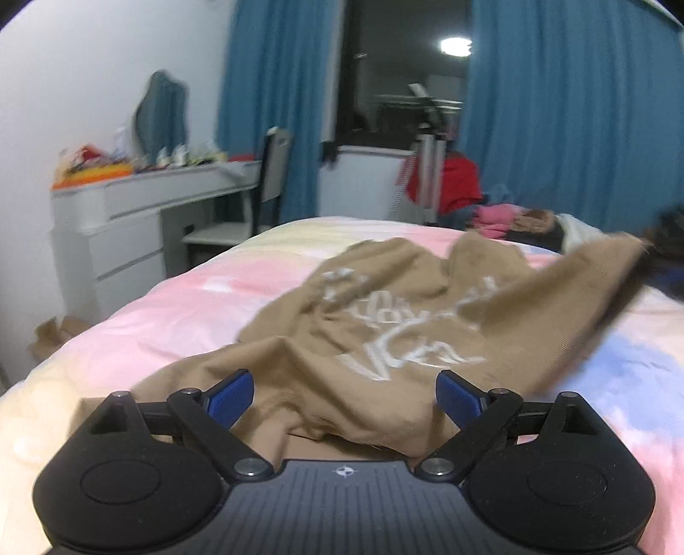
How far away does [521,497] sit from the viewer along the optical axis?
48mm

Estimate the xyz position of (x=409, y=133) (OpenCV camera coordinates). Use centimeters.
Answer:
(40.3, -99.8, 175.3)

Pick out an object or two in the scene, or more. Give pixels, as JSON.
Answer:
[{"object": "pastel tie-dye bed", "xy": [180, 316]}]

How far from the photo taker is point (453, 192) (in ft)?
4.485

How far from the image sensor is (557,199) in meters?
1.483

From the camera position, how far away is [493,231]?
1.389 m

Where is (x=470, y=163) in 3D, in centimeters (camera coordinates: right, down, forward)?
(57.8, -61.1, 129.6)

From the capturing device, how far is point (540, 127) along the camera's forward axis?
1.346 metres

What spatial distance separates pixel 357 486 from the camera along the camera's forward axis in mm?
56

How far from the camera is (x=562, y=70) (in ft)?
3.750

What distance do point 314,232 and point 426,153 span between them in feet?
2.520

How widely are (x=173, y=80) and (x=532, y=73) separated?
6.381ft

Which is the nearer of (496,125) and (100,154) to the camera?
(100,154)

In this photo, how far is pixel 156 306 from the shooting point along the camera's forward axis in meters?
0.376

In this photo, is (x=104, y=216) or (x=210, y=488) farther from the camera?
(x=104, y=216)

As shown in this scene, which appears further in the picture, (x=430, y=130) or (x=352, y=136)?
(x=352, y=136)

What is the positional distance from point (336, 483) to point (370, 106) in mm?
2135

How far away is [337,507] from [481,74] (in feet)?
6.299
